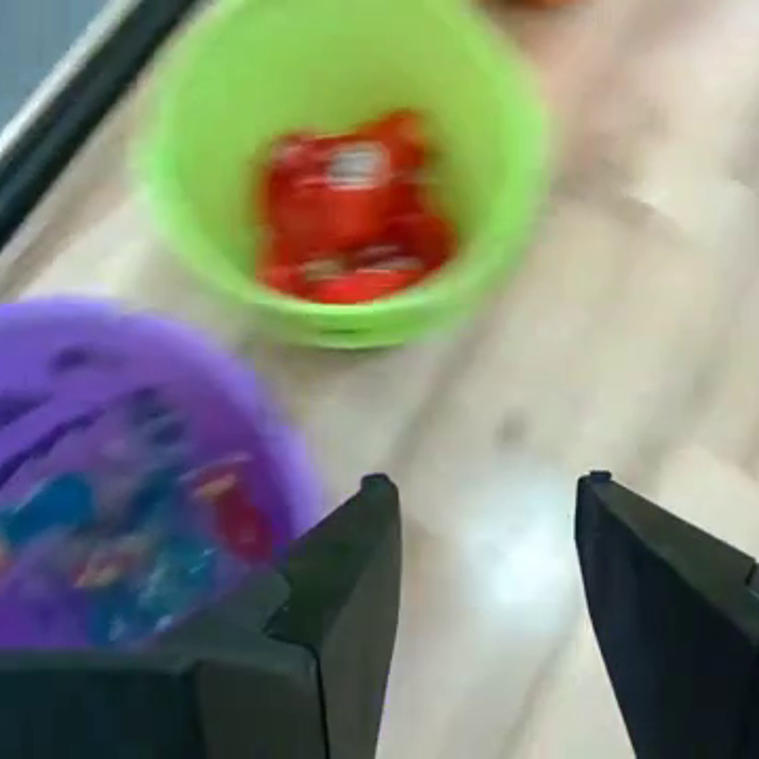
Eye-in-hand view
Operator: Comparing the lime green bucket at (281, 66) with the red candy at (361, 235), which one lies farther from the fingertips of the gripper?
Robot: the lime green bucket
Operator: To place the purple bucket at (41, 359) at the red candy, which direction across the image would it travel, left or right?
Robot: right
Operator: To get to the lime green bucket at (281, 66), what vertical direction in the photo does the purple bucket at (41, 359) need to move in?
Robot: up
